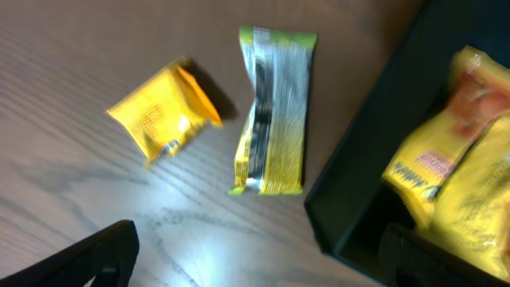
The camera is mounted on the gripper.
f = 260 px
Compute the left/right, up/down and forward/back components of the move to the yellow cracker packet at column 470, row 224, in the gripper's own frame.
14.2 centimetres to the right, then 5.1 centimetres down, then 5.9 centimetres forward.

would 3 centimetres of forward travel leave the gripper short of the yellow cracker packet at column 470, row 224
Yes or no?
yes

